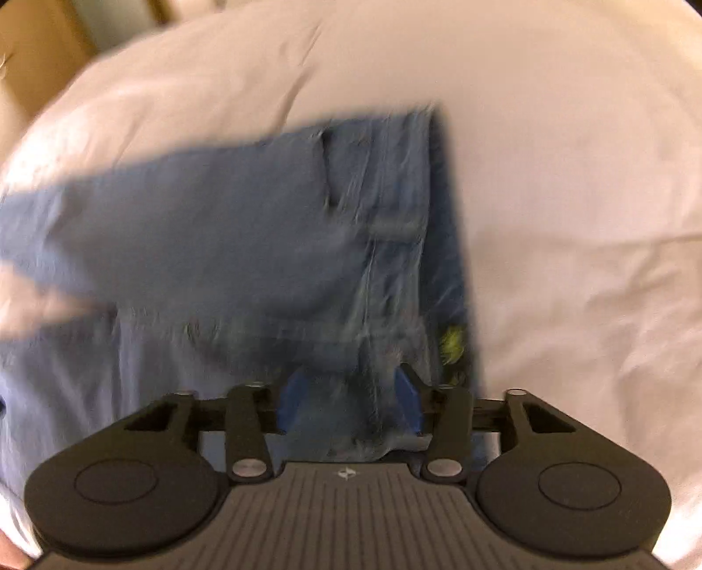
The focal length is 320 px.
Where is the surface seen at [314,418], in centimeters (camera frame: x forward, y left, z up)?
(16.7, 2.0, -7.2)

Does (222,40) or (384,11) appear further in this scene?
(222,40)

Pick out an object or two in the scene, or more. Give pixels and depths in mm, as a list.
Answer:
- yellow-green tag (452,344): 199 mm
- white sheet (548,197): 231 mm

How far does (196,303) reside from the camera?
8.93 inches

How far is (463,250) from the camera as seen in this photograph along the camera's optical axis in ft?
0.743

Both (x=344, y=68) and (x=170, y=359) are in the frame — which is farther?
(x=344, y=68)

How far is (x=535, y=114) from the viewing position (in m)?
0.235

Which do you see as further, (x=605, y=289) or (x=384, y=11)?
(x=384, y=11)

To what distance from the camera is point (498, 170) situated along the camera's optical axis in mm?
236

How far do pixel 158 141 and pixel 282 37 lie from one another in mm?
304

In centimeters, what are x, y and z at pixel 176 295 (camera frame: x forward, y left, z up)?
(23.3, 13.6, -0.8)

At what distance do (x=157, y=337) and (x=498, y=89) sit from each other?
349mm

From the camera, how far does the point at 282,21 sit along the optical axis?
530 mm

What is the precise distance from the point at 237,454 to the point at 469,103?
29.3 centimetres

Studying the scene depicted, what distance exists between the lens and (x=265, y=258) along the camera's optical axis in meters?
0.250

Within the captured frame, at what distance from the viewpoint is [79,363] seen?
201 millimetres

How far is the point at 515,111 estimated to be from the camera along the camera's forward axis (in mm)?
237

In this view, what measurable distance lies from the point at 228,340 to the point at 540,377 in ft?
0.674
